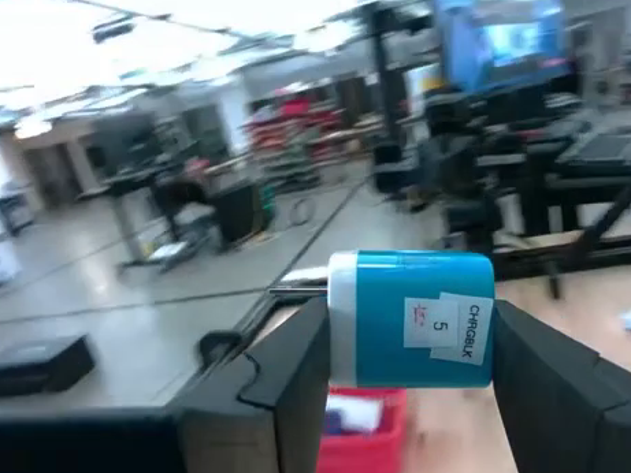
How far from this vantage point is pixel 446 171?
0.550 metres

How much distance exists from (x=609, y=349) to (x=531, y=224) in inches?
16.80

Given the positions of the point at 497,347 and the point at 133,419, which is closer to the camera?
the point at 133,419

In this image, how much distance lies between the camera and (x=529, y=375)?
2.96 inches

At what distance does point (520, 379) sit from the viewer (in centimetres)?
7.8

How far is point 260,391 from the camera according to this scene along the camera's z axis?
0.064m

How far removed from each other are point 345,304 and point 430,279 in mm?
20

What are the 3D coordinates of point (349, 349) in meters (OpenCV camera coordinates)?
(0.008, 0.026, 0.102)

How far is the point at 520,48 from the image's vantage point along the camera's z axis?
1026mm

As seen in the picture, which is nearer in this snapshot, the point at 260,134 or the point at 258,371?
the point at 258,371

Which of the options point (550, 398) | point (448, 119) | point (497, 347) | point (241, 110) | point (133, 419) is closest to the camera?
point (133, 419)

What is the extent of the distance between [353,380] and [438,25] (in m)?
0.869

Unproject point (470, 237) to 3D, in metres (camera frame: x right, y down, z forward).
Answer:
(0.232, 0.001, 0.644)

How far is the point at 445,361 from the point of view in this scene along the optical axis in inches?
3.89

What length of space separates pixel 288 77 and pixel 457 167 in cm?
396.0

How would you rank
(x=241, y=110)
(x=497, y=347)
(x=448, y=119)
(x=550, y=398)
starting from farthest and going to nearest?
(x=241, y=110), (x=448, y=119), (x=497, y=347), (x=550, y=398)

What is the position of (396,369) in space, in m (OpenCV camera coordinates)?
(0.019, 0.031, 0.101)

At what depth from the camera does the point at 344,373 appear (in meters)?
0.104

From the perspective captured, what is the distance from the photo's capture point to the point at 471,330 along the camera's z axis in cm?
9.7

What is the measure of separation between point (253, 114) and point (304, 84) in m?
0.563

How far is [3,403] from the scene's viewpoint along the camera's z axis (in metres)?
2.368

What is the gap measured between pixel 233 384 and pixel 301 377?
0.013 meters

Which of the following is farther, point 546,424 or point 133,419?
point 546,424
